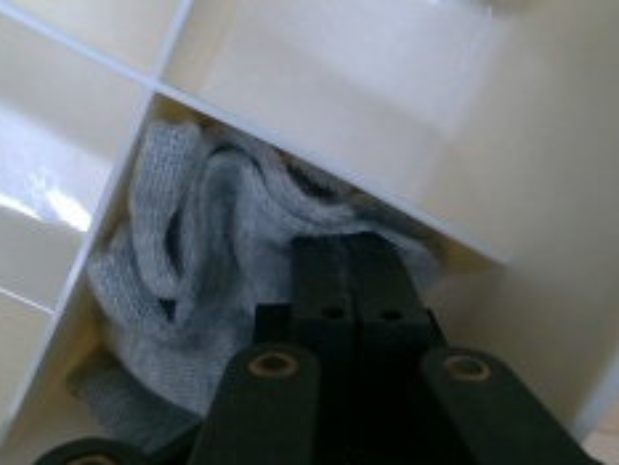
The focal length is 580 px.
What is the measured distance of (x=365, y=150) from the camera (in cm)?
13.1

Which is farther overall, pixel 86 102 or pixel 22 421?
pixel 86 102

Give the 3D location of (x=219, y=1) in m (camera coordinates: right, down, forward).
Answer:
(-0.019, -0.047, 0.119)

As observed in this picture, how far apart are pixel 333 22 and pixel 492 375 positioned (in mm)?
87

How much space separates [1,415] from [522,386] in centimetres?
8.9

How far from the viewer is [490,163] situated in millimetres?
109

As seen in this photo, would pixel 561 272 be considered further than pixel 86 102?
No

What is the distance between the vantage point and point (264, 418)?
0.060 meters

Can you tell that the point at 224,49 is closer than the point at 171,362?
No

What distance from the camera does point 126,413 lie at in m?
0.100

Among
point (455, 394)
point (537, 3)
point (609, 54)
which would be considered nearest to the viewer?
point (455, 394)

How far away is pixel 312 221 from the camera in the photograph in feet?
0.318

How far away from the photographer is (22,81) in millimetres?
122

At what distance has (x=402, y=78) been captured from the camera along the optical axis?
0.129 m

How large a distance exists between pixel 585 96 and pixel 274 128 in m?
0.064

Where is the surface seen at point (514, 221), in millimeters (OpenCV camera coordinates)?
(32, -2, 92)

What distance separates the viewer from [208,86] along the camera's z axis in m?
0.126

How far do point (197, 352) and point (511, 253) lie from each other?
0.179 feet

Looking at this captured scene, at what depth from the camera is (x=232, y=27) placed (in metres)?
0.124

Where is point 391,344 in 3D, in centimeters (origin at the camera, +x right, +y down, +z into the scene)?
(1.1, 1.4, 7.4)

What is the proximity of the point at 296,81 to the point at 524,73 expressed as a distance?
0.046 m

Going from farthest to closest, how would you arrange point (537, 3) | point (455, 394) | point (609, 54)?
point (537, 3), point (609, 54), point (455, 394)

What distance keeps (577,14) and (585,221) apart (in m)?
0.045
